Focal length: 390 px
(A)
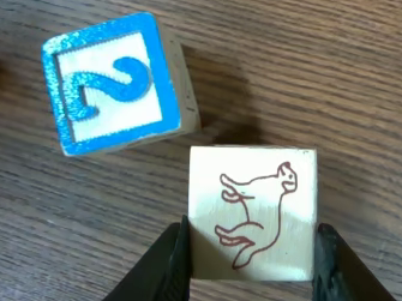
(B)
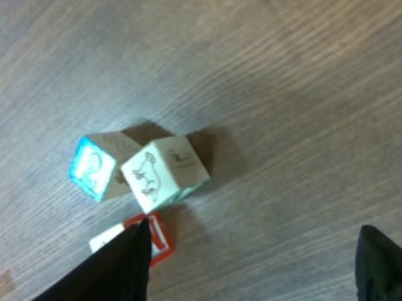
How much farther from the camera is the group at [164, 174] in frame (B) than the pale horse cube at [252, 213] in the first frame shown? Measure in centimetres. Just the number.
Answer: 11.1
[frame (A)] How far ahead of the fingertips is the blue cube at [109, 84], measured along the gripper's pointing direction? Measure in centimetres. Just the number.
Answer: 1.3
